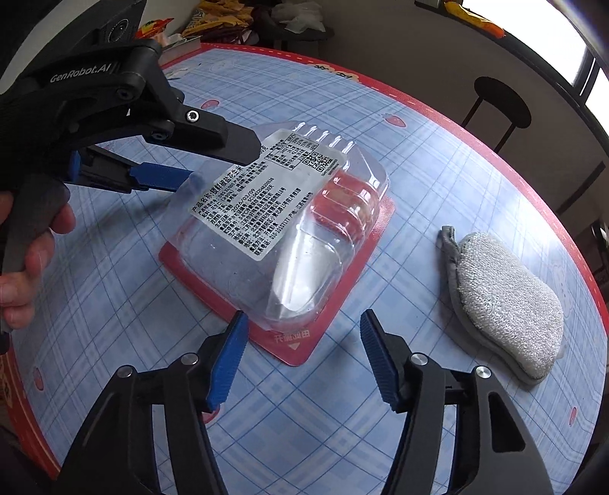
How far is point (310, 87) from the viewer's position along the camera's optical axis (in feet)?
0.825

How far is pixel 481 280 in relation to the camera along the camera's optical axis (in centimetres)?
12.1

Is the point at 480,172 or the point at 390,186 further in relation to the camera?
the point at 480,172

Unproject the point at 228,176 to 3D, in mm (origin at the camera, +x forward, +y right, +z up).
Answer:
(116, -40, 41)

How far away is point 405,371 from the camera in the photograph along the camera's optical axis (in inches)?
2.78

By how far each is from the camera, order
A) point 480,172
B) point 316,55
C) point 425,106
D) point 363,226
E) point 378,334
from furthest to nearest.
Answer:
point 316,55 > point 425,106 > point 480,172 > point 363,226 > point 378,334

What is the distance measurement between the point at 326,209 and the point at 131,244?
15.3cm

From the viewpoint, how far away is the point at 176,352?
0.388 feet

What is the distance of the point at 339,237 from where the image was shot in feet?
0.348

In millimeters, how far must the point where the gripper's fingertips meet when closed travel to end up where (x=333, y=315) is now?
16

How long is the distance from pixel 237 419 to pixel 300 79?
377 millimetres

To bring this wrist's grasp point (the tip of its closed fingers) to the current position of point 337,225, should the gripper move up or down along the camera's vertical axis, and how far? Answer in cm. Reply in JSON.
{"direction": "up", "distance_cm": 4.9}

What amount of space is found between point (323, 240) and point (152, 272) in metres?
0.123

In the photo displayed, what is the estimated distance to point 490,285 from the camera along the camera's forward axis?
0.120 metres

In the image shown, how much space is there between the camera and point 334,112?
8.80 inches

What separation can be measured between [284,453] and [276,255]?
0.112 meters

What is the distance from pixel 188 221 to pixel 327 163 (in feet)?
0.257

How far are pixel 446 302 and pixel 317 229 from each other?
10.6 centimetres

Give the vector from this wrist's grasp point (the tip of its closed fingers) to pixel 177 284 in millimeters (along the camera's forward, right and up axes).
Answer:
(8, -84, 16)

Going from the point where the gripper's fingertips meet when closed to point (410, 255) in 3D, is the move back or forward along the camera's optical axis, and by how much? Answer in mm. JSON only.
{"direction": "forward", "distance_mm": 21}

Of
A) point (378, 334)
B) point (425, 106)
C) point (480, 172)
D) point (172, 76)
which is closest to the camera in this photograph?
point (378, 334)

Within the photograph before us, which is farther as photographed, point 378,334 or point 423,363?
point 378,334

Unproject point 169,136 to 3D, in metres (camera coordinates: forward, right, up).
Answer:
(0.071, -0.051, 0.045)

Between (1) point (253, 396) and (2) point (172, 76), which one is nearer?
(1) point (253, 396)

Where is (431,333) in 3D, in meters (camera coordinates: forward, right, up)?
(0.127, 0.082, -0.051)

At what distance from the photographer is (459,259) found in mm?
136

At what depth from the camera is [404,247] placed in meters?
0.153
